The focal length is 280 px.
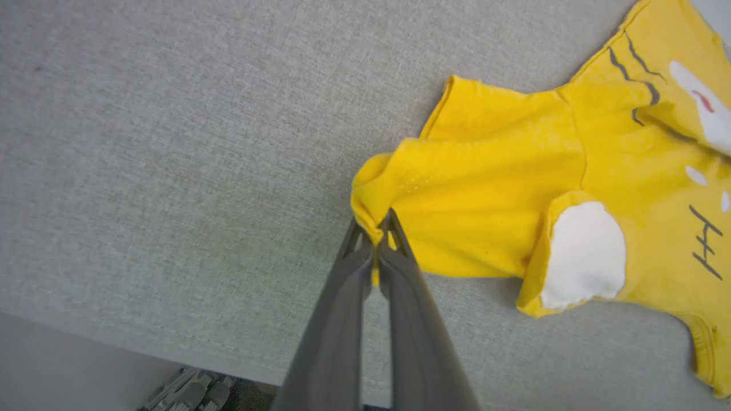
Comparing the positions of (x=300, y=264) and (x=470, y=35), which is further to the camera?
(x=470, y=35)

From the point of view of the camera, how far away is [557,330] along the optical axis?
0.18 metres

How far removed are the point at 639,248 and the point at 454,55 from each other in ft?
0.54

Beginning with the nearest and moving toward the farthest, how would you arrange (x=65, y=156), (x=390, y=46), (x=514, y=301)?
(x=65, y=156) < (x=390, y=46) < (x=514, y=301)

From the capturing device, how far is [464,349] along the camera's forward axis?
0.17 m

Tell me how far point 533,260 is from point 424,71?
119 millimetres

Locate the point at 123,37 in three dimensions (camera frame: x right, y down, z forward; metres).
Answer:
(-0.103, -0.068, 0.116)

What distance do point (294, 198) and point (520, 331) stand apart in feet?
0.53

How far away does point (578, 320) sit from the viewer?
0.19m

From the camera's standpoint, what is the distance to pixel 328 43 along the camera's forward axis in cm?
13.9

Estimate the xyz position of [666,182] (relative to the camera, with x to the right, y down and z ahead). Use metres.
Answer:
(0.209, -0.008, 0.184)

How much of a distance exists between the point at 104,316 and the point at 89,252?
1.19 inches

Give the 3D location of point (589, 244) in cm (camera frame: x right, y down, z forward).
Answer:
(12.8, 2.8, 15.6)

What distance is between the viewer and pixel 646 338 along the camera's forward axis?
206 millimetres

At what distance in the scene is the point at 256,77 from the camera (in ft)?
0.42

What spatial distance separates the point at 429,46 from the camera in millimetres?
156

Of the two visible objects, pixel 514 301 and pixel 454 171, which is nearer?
pixel 454 171

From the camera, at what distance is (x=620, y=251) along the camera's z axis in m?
0.16

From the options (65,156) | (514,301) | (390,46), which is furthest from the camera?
(514,301)

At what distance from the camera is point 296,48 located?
5.30 inches

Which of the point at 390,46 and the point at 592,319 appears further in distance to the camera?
the point at 592,319

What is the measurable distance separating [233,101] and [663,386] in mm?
393

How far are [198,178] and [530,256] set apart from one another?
0.17m
